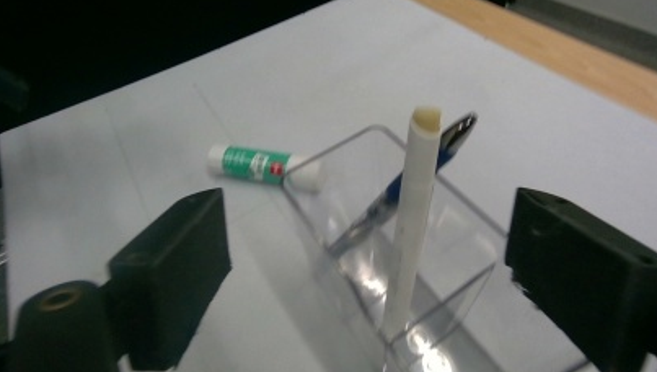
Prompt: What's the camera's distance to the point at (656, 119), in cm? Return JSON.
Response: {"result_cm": 32}

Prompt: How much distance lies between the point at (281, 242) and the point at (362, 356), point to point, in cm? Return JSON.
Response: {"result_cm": 10}

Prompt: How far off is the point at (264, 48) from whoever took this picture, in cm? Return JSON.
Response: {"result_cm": 43}

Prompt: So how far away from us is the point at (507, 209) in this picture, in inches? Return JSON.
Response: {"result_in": 10}

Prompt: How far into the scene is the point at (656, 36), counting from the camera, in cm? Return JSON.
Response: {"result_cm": 138}

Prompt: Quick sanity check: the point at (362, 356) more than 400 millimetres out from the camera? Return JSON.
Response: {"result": false}

